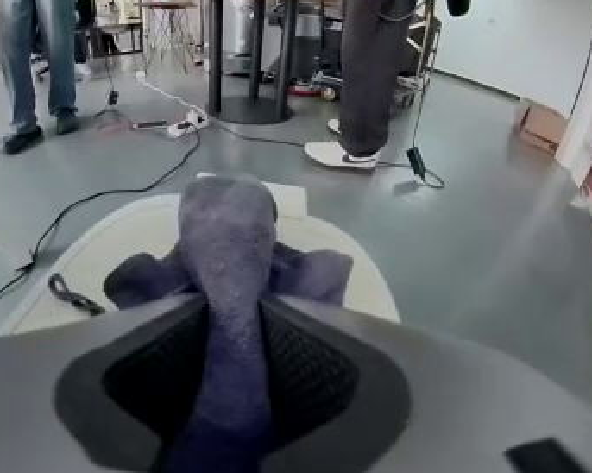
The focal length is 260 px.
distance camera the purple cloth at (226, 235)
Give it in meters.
About 0.106 m.
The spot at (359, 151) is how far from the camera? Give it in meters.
About 1.021 m.
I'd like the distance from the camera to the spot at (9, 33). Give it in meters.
About 0.488 m.
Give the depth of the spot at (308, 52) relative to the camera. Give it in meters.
About 1.620 m.
